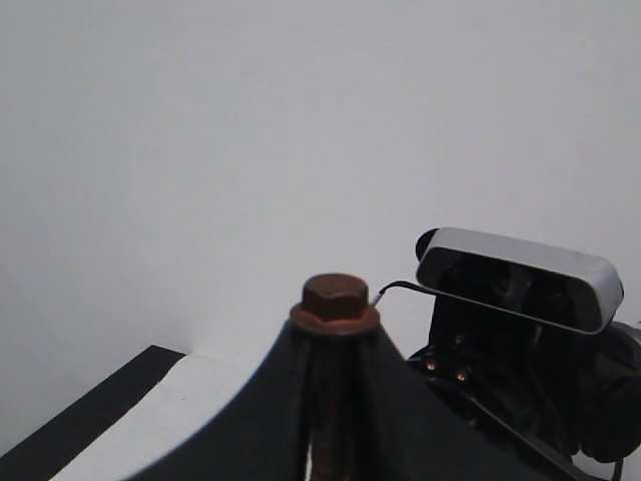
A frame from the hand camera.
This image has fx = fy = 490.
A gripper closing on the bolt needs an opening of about 14 mm.
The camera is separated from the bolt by 99 mm.
